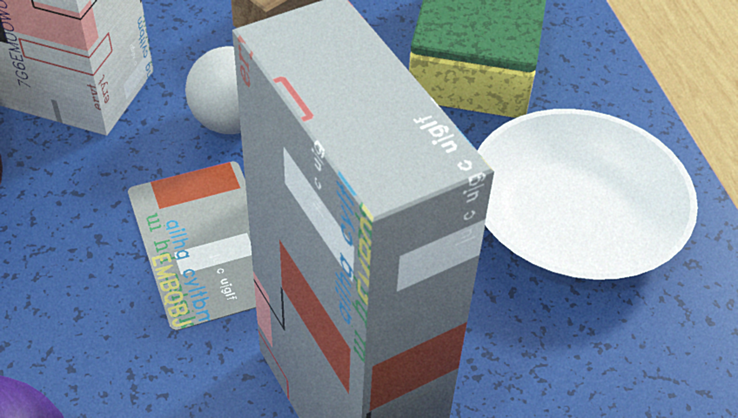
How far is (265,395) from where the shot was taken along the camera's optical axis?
1.386ft

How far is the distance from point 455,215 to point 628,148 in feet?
0.819

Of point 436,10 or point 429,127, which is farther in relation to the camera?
point 436,10

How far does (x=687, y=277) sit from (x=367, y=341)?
0.222 meters

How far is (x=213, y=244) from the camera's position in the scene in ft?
1.546

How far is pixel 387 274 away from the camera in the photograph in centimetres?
28.0

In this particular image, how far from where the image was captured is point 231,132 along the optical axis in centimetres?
50.4

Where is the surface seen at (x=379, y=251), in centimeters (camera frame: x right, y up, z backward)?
(0.3, -1.1, -27.0)

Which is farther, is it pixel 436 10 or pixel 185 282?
pixel 436 10

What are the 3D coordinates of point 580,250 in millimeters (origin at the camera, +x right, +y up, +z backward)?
(96, -19, -472)

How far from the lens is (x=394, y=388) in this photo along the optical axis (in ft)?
1.086

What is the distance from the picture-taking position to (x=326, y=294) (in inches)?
12.51

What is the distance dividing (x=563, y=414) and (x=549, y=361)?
0.025m

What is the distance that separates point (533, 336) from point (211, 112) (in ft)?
0.595

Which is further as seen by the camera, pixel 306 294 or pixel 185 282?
pixel 185 282

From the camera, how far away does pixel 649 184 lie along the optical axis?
0.493m

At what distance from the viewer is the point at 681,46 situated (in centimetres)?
151.0
